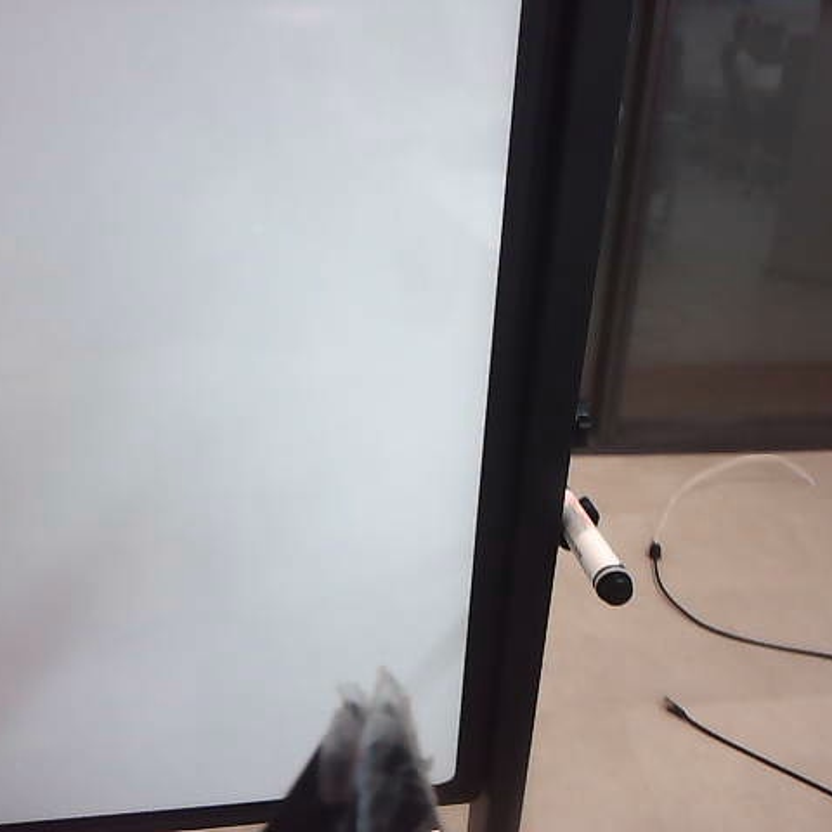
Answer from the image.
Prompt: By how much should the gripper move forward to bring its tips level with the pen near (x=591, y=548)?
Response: 19.6 cm

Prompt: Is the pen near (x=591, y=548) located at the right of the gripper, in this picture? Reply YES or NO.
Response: YES

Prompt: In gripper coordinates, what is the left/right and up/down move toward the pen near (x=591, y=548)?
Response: 6.9 cm right; 14.3 cm down

